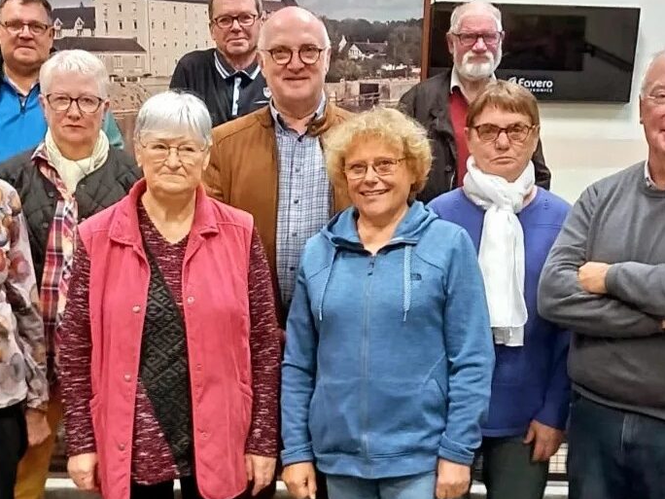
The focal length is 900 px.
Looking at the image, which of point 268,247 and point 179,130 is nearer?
point 179,130

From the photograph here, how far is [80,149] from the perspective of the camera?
219 cm

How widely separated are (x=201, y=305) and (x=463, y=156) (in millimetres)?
1122

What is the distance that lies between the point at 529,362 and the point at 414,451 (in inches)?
16.0

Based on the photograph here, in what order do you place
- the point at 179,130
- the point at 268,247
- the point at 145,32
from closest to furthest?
the point at 179,130 < the point at 268,247 < the point at 145,32

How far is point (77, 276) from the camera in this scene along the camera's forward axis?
6.27ft

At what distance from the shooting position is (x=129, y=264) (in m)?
1.87

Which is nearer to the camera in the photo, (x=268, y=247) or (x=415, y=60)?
(x=268, y=247)

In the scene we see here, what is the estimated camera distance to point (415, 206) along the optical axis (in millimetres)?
2029

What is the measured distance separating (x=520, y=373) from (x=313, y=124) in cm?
79

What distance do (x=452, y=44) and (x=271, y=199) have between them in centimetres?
87

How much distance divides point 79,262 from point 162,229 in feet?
0.64

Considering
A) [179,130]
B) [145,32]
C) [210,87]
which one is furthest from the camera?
[145,32]

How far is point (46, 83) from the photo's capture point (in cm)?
215

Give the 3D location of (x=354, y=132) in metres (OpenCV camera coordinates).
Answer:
(0.04, -0.25, 1.97)

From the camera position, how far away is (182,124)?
6.11 ft

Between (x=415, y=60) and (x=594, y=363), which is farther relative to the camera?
(x=415, y=60)

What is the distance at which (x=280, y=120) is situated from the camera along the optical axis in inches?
91.5

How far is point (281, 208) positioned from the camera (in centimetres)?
228

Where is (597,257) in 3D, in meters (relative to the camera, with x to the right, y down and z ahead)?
(0.57, 0.02, 2.03)

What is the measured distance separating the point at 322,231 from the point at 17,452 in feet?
2.86

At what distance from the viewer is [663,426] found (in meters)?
1.95

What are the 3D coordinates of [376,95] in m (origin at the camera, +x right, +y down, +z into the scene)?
(0.20, -0.71, 4.25)
